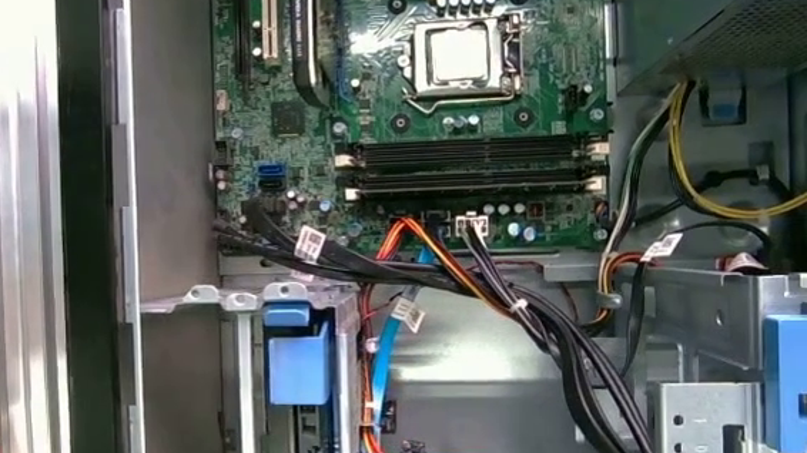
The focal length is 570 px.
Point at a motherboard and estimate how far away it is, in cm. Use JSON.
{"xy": [409, 56], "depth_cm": 35.0}
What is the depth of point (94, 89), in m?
0.208
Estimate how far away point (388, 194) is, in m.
0.334
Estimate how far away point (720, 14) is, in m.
0.228
